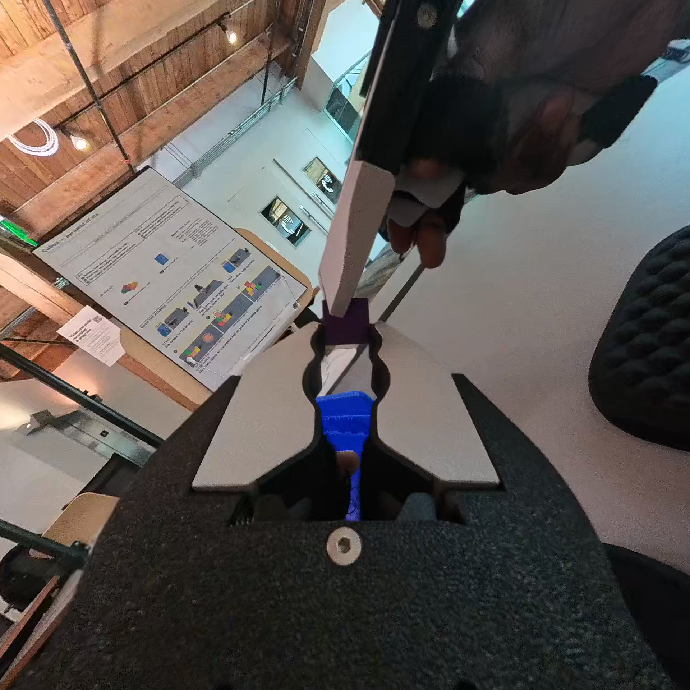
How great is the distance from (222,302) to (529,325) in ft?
1.73

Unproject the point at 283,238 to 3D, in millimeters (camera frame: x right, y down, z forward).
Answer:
(-1035, -1796, 4862)

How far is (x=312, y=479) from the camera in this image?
75 millimetres

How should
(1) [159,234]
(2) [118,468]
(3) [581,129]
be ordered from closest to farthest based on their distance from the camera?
(3) [581,129] < (1) [159,234] < (2) [118,468]

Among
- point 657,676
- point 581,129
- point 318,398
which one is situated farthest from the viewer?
point 318,398

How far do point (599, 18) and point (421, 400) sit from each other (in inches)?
5.41

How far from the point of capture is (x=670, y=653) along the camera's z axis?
105 millimetres

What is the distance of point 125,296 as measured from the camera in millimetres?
552

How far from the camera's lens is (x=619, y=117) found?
12.0cm

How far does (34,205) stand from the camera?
310.8 centimetres

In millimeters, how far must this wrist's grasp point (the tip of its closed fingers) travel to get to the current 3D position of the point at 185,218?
627

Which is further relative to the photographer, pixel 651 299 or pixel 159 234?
pixel 159 234

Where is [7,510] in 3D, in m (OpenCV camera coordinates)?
(-3.981, 1.945, 3.410)

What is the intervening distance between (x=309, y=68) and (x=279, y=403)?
6.27 m

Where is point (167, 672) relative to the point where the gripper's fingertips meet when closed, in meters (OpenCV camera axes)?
(-0.023, 0.051, -0.107)

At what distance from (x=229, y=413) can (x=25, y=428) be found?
19.331 feet

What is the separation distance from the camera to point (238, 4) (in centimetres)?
335.7

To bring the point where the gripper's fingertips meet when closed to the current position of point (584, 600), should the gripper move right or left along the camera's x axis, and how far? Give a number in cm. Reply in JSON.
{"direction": "right", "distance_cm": 3.8}

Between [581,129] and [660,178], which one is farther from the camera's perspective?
[660,178]

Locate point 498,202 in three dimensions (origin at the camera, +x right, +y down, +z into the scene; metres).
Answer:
(0.318, -0.296, 0.600)

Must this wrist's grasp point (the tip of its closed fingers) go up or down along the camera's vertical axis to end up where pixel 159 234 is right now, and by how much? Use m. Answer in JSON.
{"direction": "up", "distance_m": 0.218}

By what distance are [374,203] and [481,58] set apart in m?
0.06

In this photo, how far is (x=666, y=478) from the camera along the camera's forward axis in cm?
14.7

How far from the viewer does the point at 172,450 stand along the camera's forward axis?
2.80 inches

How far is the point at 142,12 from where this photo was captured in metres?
2.49

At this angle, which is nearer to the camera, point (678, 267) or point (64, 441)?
point (678, 267)
